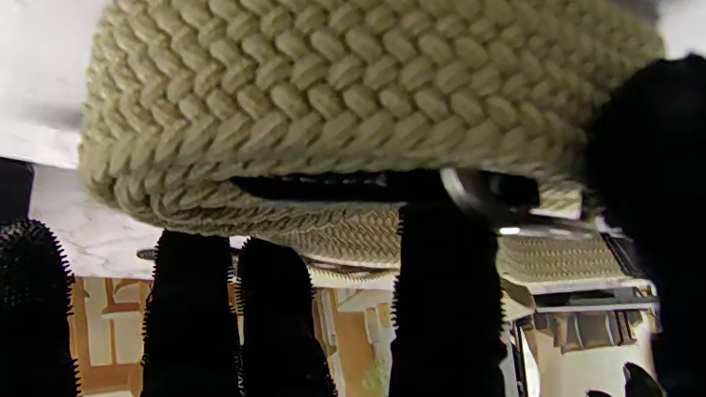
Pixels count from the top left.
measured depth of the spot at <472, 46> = 6.9 cm
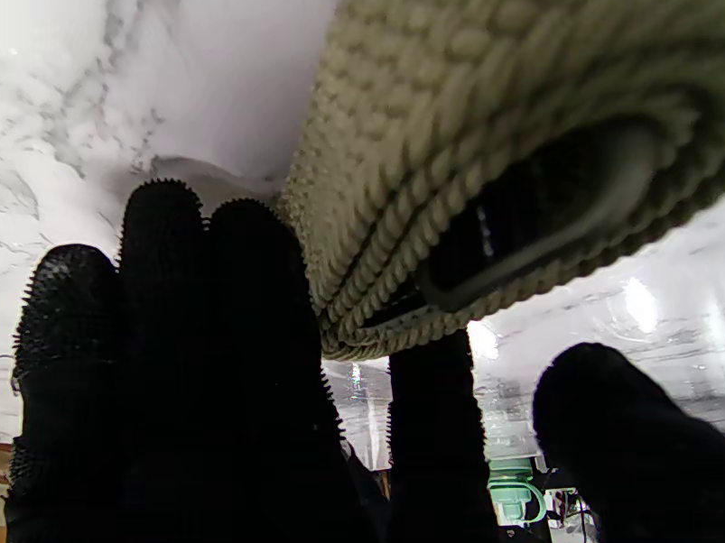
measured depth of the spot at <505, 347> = 25.5 cm
